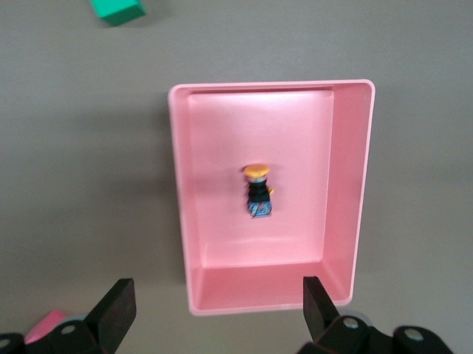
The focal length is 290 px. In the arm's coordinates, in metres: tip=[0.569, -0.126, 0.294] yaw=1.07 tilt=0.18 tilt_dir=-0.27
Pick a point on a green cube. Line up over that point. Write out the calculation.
Green cube: at (117, 12)
Where the gripper would land: (221, 161)
Error right in the image ≈ -0.124 m
Error up in the image ≈ 0.201 m
Image right, in the arm's axes = (cos(yaw), sin(yaw)) = (cos(1.07), sin(1.07)) = (0.480, 0.877)
Image up, in the arm's axes = (-sin(yaw), cos(yaw)) = (-0.877, 0.480)
Move = error right × image right + error up × image up = -0.124 × (0.480, 0.877) + 0.201 × (-0.877, 0.480) = (-0.236, -0.012) m
Target = tip + move = (0.569, -0.126) + (-0.236, -0.012) = (0.333, -0.138) m
Length of the move = √((-0.236)² + (-0.012)²) = 0.236 m
Already lined up (within 0.02 m)? 0.236 ≥ 0.02, so no
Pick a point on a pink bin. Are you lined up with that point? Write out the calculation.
Pink bin: at (306, 129)
Where the gripper would land: (221, 161)
Error right in the image ≈ 0.132 m
Error up in the image ≈ 0.050 m
Image right, in the arm's axes = (cos(yaw), sin(yaw)) = (cos(1.07), sin(1.07)) = (0.480, 0.877)
Image up, in the arm's axes = (-sin(yaw), cos(yaw)) = (-0.877, 0.480)
Move = error right × image right + error up × image up = 0.132 × (0.480, 0.877) + 0.050 × (-0.877, 0.480) = (0.020, 0.140) m
Target = tip + move = (0.569, -0.126) + (0.020, 0.140) = (0.589, 0.014) m
Length of the move = √(0.020² + 0.140²) = 0.141 m
Lined up (within 0.02 m)? 0.141 ≥ 0.02, so no
